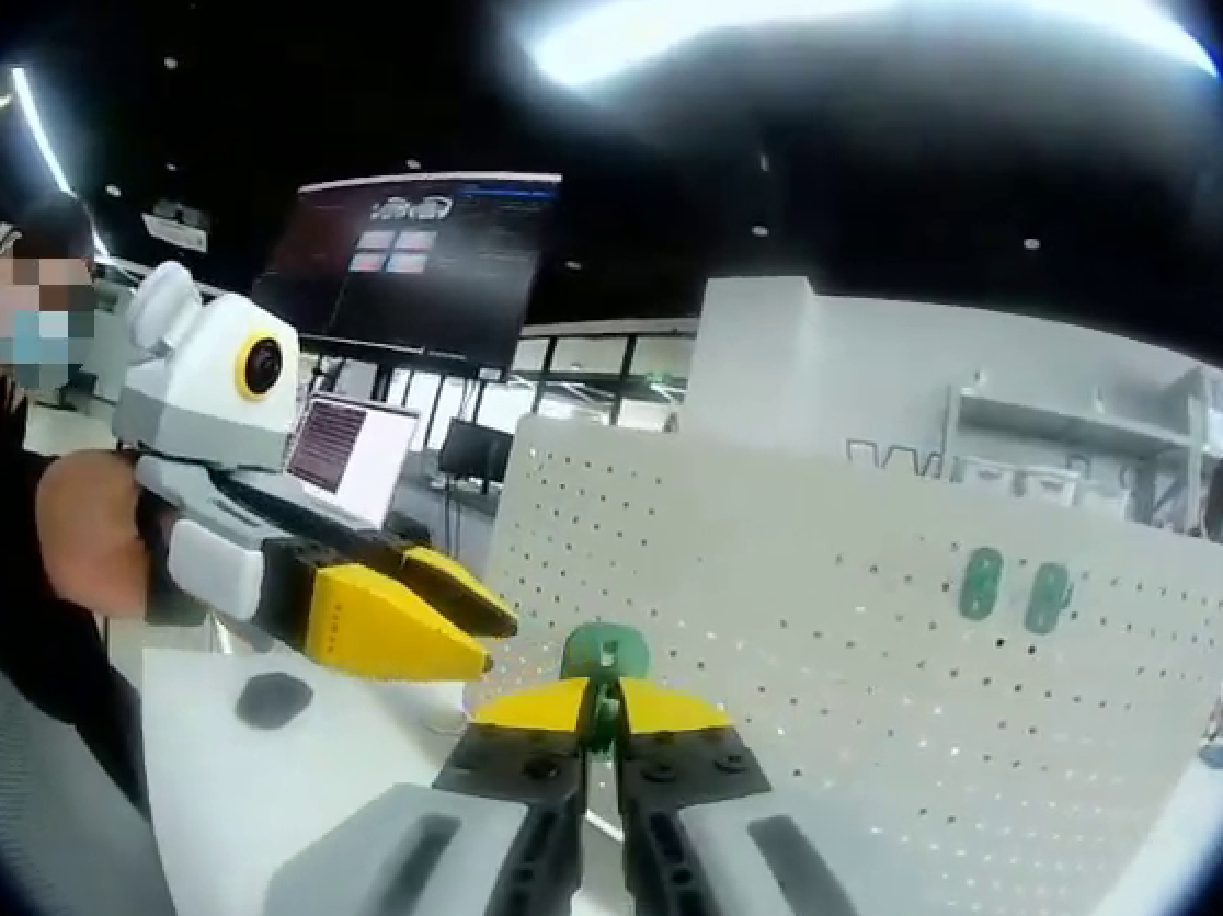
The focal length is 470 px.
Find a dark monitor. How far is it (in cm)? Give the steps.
Pixel: (472, 450)
Endpoints: (469, 478), (481, 427)
Span in pixels = sqrt((481 - 469)**2 + (478 - 427)**2) = 52 px
Physical span ~ 32.1 cm
Distance from the camera = focal length * physical span / span in pixels = 470 * 32.1 / 52 = 290.1 cm
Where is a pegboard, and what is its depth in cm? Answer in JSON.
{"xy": [770, 570], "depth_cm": 29.9}
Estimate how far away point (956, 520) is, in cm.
22.1
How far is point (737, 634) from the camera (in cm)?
30.5
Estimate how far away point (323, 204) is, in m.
0.689
